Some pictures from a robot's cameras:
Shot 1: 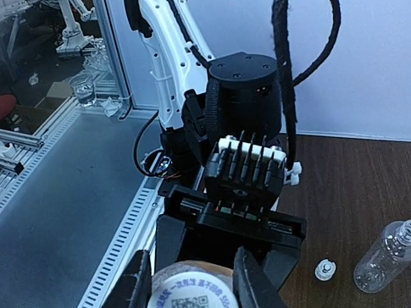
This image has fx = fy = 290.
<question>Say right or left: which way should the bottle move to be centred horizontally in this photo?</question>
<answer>left</answer>
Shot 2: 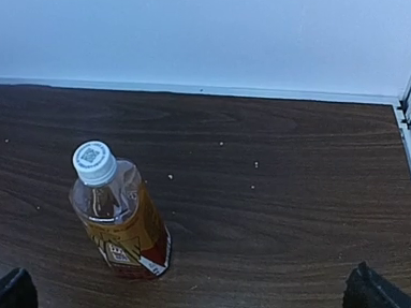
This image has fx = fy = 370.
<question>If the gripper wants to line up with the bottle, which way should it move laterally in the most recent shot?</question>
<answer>left</answer>
